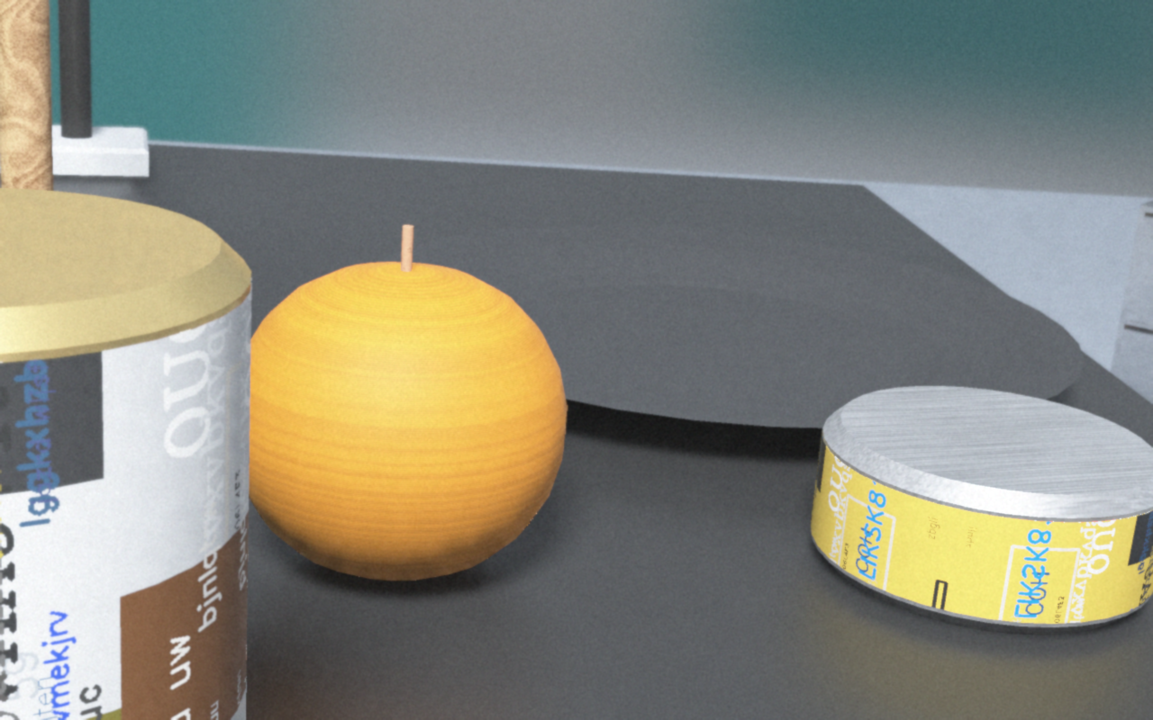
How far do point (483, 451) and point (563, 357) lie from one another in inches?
7.79

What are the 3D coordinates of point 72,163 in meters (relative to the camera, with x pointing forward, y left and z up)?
(0.768, 0.244, 0.095)

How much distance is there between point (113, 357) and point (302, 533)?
0.556ft

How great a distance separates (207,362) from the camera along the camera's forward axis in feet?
0.639

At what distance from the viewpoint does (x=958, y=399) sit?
16.51 inches

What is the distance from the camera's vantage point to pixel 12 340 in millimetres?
175

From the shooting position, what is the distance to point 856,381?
1.749 feet

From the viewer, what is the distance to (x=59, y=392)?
0.583ft

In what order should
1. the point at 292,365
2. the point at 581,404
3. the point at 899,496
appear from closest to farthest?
1. the point at 292,365
2. the point at 899,496
3. the point at 581,404

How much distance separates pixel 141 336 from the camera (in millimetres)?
184

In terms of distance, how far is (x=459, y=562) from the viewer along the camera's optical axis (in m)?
0.353

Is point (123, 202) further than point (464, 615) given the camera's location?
No

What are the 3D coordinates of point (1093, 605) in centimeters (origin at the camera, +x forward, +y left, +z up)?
(36.4, -11.9, -5.6)

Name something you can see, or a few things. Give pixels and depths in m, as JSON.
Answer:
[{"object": "can", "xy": [986, 508], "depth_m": 0.355}]

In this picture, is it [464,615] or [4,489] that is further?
[464,615]

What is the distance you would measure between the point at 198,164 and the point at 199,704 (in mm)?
654

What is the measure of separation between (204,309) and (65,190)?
58.8cm

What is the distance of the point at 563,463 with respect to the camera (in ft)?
1.479
